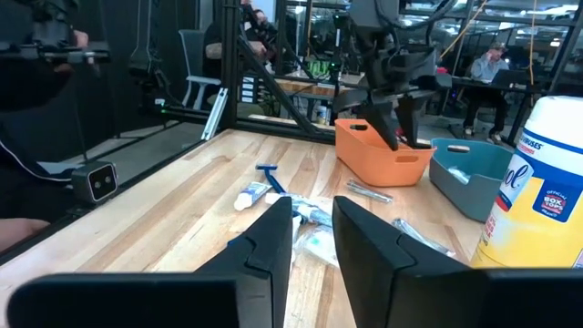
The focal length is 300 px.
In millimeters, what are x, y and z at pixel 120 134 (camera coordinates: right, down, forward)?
(-1559, -278, 2724)

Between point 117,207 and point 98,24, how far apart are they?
2488 millimetres

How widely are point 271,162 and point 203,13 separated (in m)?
3.267

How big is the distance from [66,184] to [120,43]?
8.534ft

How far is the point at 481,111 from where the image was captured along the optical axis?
11.574 feet

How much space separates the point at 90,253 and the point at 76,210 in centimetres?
9.6

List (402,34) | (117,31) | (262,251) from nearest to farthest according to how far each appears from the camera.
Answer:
(262,251), (402,34), (117,31)

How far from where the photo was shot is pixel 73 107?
7.158 feet

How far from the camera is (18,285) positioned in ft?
0.901

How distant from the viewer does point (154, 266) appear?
31.2cm

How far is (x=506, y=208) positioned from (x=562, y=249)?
51 mm

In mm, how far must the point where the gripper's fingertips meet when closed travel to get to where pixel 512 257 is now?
262

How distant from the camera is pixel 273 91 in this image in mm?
758

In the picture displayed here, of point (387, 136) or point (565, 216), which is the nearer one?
point (565, 216)

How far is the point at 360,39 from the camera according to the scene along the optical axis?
1.404 feet

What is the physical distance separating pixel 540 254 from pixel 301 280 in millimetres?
218

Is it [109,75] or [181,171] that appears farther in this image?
[109,75]

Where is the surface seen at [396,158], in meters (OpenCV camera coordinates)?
(0.190, -0.010, 0.522)

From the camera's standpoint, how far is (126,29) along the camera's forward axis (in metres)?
2.531

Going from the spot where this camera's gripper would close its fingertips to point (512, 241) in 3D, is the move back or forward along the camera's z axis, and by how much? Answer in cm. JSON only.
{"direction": "forward", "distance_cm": 16.0}

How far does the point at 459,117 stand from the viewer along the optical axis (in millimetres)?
3816

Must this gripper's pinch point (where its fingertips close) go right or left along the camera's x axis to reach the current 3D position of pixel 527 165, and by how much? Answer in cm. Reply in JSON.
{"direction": "right", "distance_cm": 19.6}

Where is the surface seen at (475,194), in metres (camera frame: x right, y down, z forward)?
(0.284, 0.046, 0.450)

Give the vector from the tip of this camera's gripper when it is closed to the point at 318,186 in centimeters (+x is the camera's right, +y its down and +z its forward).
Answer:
(4.1, 2.0, 42.0)

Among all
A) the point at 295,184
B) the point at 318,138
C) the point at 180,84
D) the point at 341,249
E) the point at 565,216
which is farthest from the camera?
the point at 180,84

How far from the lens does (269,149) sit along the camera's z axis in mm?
673

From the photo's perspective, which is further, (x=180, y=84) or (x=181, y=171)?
(x=180, y=84)
